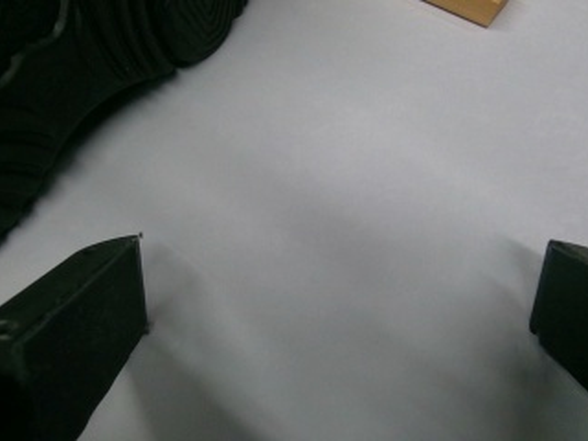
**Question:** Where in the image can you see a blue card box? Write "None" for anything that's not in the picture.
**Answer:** None

